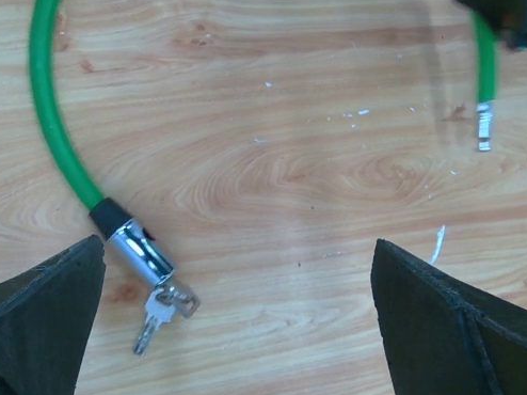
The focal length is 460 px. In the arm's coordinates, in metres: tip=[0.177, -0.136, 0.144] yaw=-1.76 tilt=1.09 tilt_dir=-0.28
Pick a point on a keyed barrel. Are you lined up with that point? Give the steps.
Keyed barrel: at (134, 246)
Spot straight below the gripper: (193, 265)
Error right in the image ≈ -0.035 m
Error up in the image ≈ 0.010 m
Image right, in the arm's axes = (cos(yaw), sin(yaw)) = (cos(-1.76), sin(-1.76)) = (-0.188, -0.982)
Image up, in the arm's axes = (-sin(yaw), cos(yaw)) = (0.982, -0.188)
Move = error right × image right + error up × image up = -0.035 × (-0.188, -0.982) + 0.010 × (0.982, -0.188) = (0.016, 0.032) m
Target = tip + move = (0.177, -0.136) + (0.016, 0.032) = (0.193, -0.104) m
Length of the move = √(0.016² + 0.032²) = 0.036 m
Lined up (within 0.02 m)? 0.036 ≥ 0.02, so no
